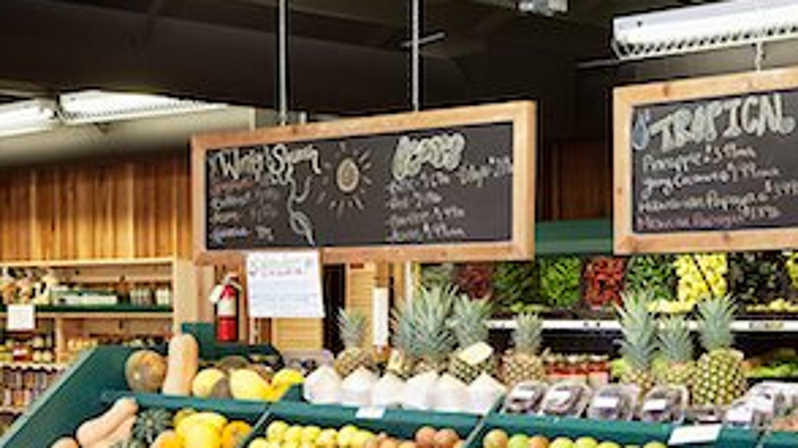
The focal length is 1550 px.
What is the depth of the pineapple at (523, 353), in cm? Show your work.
Edges: (521, 312), (526, 382)
Actual span ~ 23.0 cm
Span in pixels = sqrt((526 - 521)**2 + (382 - 312)**2) = 70 px
Depth = focal length * actual span / span in pixels = 1550 * 23.0 / 70 = 509.3 cm
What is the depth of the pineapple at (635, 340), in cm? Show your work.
Edges: (637, 291), (642, 389)
Actual span ~ 30.7 cm
Span in pixels = sqrt((642 - 637)**2 + (389 - 291)**2) = 98 px
Depth = focal length * actual span / span in pixels = 1550 * 30.7 / 98 = 485.6 cm
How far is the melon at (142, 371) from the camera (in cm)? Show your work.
Edges: (145, 349), (145, 393)
Actual span ~ 17.0 cm
Span in pixels = 393 - 349 = 44 px
Depth = focal length * actual span / span in pixels = 1550 * 17.0 / 44 = 598.9 cm
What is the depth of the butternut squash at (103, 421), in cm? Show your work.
Edges: (77, 442), (136, 401)
Actual span ~ 26.6 cm
Span in pixels = sqrt((136 - 77)**2 + (442 - 401)**2) = 72 px
Depth = focal length * actual span / span in pixels = 1550 * 26.6 / 72 = 572.6 cm
